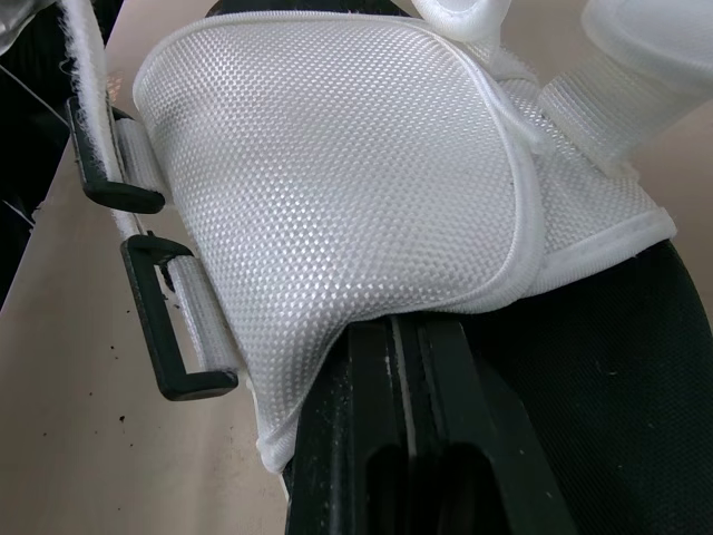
<question>From the camera's point of view, is point (481, 55) more than 80 millimetres away?</question>
<answer>Yep.</answer>
<question>the depth at point (676, 332)? (in mm)</question>
<answer>Roughly 89 millimetres.</answer>
<question>Need to know the nearer one: point (388, 225) or point (192, 33).</question>
<answer>Point (388, 225).</answer>
<question>How far away from the viewer does point (628, 89) sit? (in mm)</question>
<answer>Roughly 89 millimetres.</answer>
<question>What depth would a depth sensor at the camera report for point (295, 368)? (in mm)</question>
<answer>Roughly 73 millimetres.</answer>
<question>Where along the depth axis is point (196, 236), counting from the camera? (in mm)</question>
<answer>Roughly 89 millimetres.</answer>
